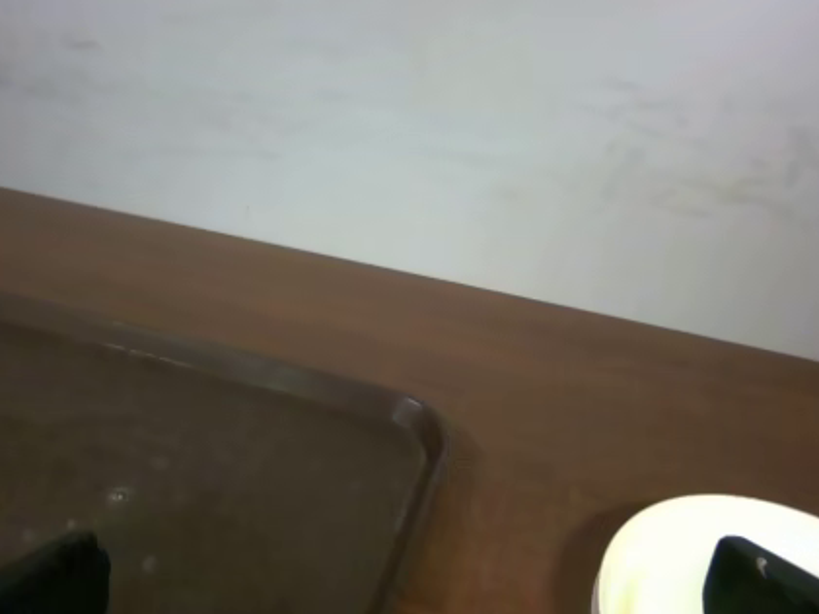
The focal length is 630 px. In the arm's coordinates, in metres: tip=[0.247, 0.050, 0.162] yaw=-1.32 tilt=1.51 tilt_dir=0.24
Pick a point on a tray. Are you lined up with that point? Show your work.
Tray: pixel (4, 422)
Where the gripper would land, going straight down: below the image
Error right in the image ≈ -0.221 m
Error up in the image ≈ 0.235 m
Image right, in the arm's axes = (cos(yaw), sin(yaw)) = (cos(-1.32), sin(-1.32)) = (0.248, -0.969)
Image up, in the arm's axes = (-sin(yaw), cos(yaw)) = (0.969, 0.248)
Move = error right × image right + error up × image up = -0.221 × (0.248, -0.969) + 0.235 × (0.969, 0.248) = (0.173, 0.272) m
New position = tip + move = (0.247, 0.050) + (0.173, 0.272) = (0.420, 0.322) m
Length of the move = √(0.173² + 0.272²) = 0.322 m
Lined up (within 0.02 m)? 0.322 ≥ 0.02, so no
